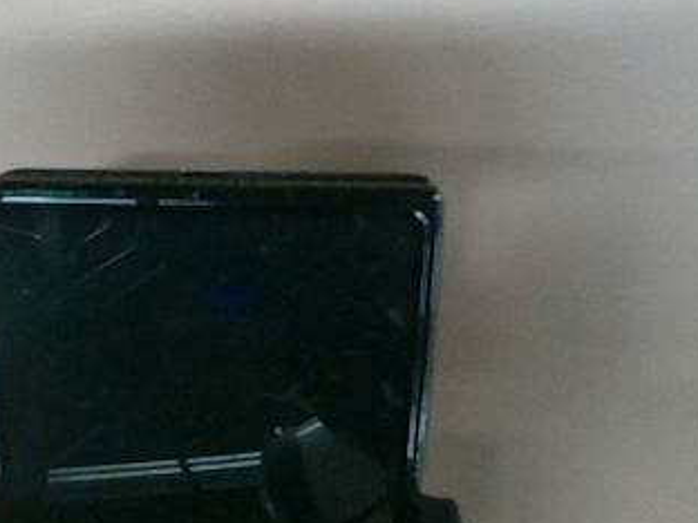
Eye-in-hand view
[request] Between the phone at <204, 436> and the point at <596, 94>, what's the distance, in cm?
[reply] 9.3 cm
[request] Need depth of the phone at <204, 436> from the camera. Use cm.
[reply] 13.7 cm
[request] Which is the more distant of the point at <10, 385> and the point at <538, 421>?
[reply] The point at <538, 421>
[request] which is deeper the point at <184, 229> or the point at <596, 94>
[reply] The point at <596, 94>
[request] Is the point at <665, 238> nearer the camera than the point at <274, 358> is?
[reply] No
